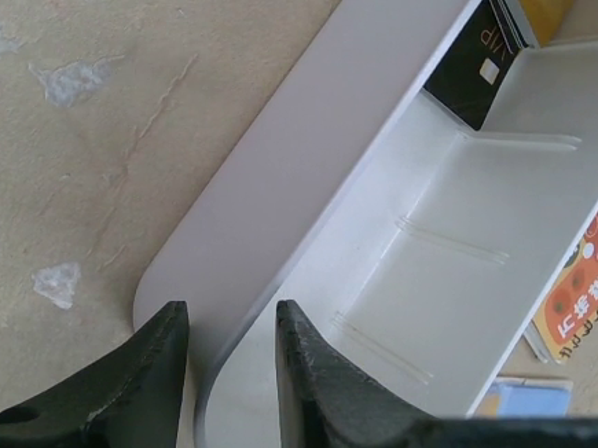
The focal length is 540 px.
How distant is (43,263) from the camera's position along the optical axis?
17.9 cm

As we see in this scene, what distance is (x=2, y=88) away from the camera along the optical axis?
0.161m

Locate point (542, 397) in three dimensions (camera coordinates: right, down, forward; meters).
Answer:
(0.152, 0.109, 0.346)

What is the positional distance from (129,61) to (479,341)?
160 millimetres

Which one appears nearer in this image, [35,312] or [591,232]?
[35,312]

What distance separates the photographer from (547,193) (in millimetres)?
216

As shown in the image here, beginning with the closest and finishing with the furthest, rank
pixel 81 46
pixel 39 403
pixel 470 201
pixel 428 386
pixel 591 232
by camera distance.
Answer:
pixel 39 403, pixel 81 46, pixel 428 386, pixel 470 201, pixel 591 232

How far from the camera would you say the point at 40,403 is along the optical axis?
75 millimetres

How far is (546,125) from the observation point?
235 mm

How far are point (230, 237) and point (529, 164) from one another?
0.137m

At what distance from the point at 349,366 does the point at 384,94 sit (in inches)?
3.22

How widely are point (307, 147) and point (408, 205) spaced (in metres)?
0.109

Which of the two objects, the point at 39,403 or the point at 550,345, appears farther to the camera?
the point at 550,345

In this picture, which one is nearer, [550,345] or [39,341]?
[39,341]

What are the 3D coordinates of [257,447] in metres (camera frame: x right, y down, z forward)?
(-0.015, 0.082, 0.195)

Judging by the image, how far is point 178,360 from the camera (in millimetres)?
119

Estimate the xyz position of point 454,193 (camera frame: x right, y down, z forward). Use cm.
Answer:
(7.1, -1.4, 25.0)

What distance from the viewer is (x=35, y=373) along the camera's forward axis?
186 millimetres

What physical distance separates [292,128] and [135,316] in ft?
0.288

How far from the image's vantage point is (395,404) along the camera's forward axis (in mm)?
82

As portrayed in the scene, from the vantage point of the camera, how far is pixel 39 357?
186 millimetres

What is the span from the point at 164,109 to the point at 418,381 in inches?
5.50

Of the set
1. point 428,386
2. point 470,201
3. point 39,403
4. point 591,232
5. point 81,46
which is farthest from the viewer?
point 591,232
